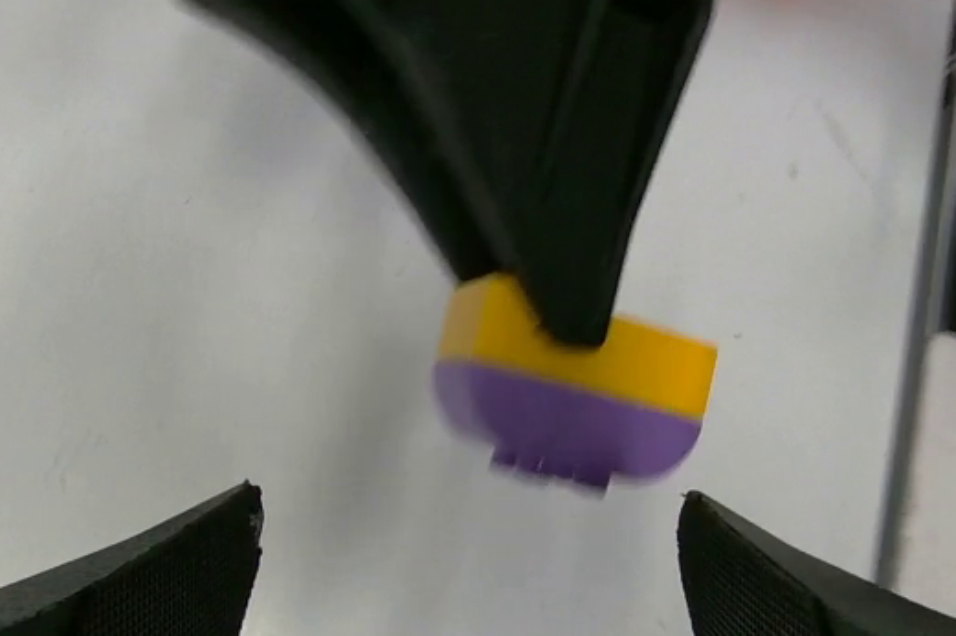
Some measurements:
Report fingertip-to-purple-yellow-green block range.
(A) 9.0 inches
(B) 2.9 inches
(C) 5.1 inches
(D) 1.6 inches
D
